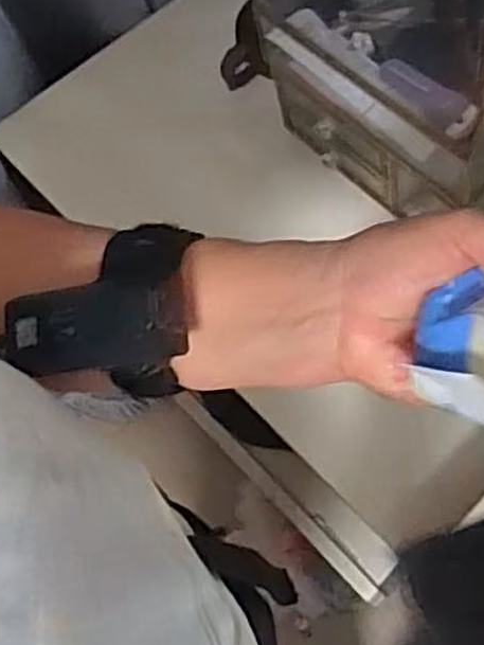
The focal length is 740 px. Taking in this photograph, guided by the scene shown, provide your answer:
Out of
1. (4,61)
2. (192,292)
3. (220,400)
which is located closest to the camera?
(192,292)

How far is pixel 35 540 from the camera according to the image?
238mm

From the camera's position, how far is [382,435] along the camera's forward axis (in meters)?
0.63

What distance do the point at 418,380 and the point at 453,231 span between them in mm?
62

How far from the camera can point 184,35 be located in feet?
2.65

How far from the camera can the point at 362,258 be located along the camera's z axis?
0.995 ft

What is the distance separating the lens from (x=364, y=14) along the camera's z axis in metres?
0.67

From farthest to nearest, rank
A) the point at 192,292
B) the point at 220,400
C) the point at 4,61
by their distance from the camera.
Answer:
1. the point at 220,400
2. the point at 4,61
3. the point at 192,292

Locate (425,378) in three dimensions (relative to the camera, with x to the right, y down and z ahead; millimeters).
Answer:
(72, 21, 281)

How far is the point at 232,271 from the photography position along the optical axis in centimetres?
32.5

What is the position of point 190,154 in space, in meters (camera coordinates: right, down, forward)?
(-0.053, -0.190, 0.840)

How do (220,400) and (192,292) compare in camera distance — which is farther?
(220,400)

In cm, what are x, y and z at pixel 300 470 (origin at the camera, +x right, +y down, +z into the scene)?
(7.5, 17.6, 90.9)

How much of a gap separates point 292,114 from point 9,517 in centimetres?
55.0

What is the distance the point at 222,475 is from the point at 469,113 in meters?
0.73

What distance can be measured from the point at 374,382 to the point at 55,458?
0.410ft

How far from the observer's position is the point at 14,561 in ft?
0.75

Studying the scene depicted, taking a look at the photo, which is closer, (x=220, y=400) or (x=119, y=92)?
(x=119, y=92)

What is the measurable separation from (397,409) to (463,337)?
379 mm

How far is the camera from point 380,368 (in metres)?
0.30

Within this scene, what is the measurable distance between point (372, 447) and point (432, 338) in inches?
14.60

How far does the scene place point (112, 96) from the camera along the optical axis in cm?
83.5
